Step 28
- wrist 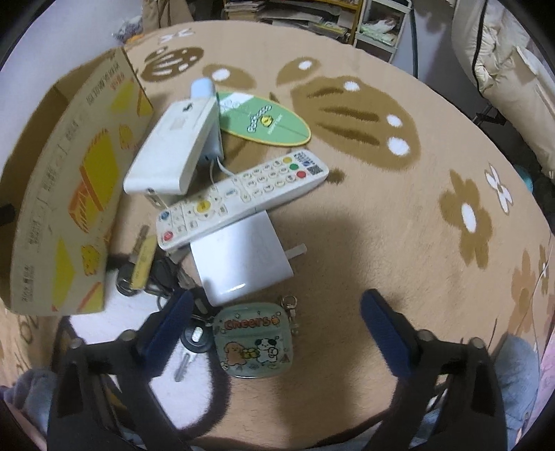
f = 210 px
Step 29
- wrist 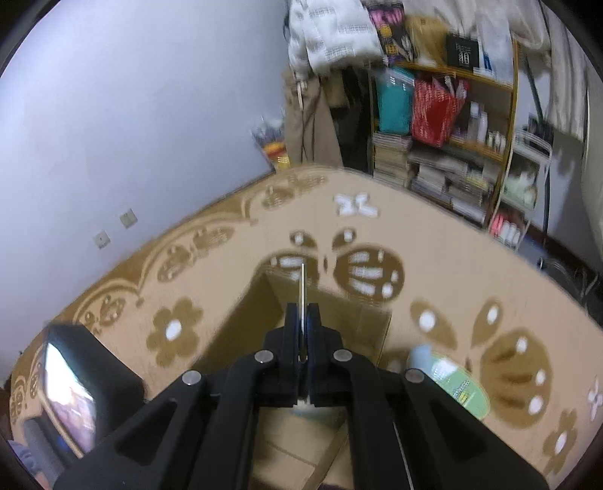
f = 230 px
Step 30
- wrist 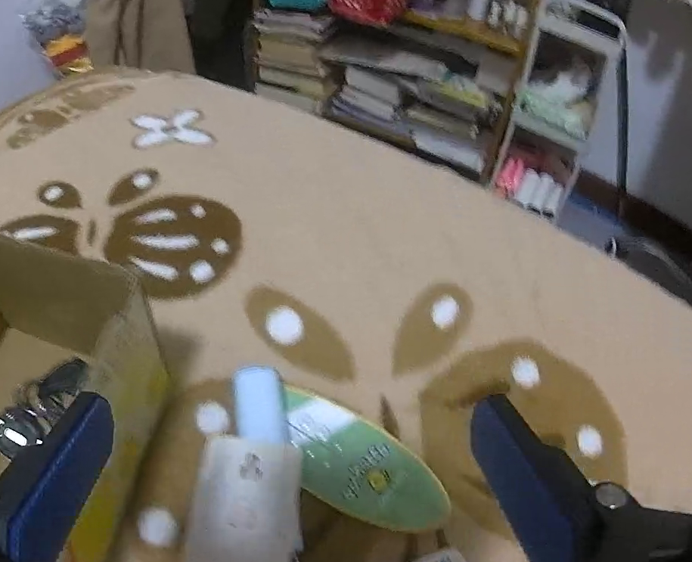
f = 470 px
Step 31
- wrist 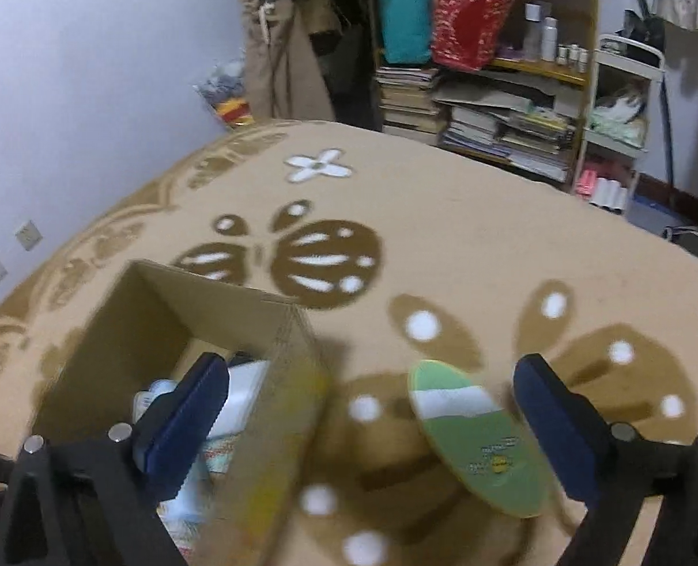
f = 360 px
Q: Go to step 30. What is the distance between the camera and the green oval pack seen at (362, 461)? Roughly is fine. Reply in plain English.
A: 26 cm from the camera.
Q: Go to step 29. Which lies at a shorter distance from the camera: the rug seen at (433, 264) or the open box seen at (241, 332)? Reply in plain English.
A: Closer: the open box
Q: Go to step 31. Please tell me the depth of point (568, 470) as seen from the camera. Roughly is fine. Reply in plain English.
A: Somewhere near 6 cm.
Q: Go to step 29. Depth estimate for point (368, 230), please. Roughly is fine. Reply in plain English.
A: I'd say 42 cm.
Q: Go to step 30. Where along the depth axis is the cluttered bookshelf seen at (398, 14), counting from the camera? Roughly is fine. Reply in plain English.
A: Roughly 91 cm from the viewpoint.
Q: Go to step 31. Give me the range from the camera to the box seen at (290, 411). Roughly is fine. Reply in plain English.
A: 20 cm or so.
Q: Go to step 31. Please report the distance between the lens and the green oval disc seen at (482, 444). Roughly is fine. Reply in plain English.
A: It's about 21 cm away.
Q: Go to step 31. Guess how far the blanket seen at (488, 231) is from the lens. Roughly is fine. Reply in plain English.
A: The camera is 34 cm from the blanket seen at (488, 231).
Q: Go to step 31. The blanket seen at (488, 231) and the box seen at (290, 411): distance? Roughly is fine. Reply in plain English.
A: 26 cm or so.
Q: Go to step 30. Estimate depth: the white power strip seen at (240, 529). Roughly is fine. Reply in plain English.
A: 19 cm, roughly.
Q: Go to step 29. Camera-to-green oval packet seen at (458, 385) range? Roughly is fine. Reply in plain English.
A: About 20 cm.
